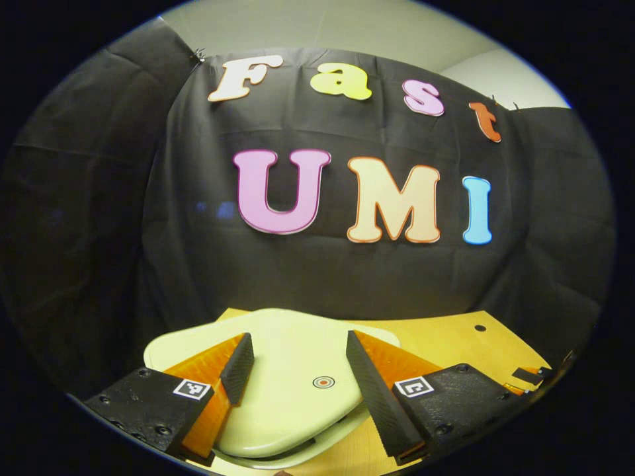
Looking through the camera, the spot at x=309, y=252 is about 0.627 meters away.
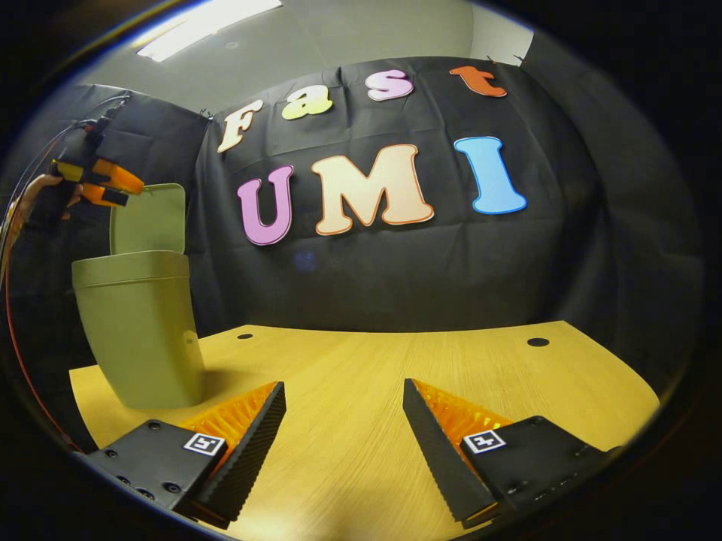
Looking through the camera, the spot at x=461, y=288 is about 0.637 meters away.
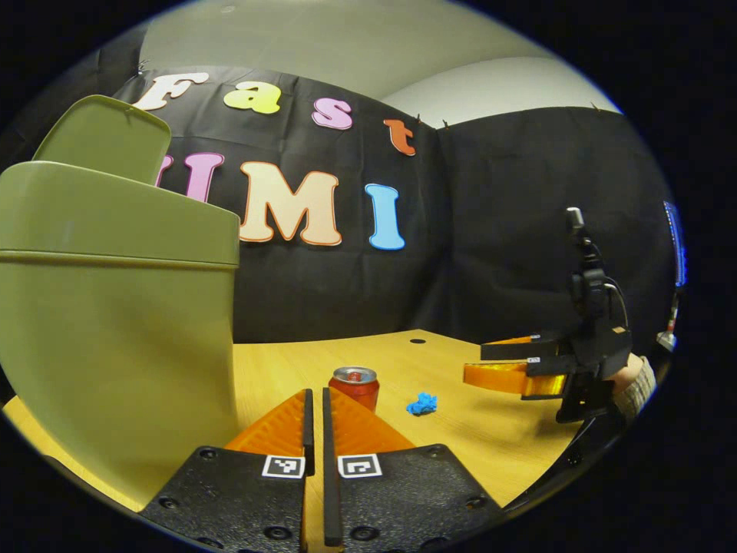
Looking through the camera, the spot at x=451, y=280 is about 1.003 meters away.
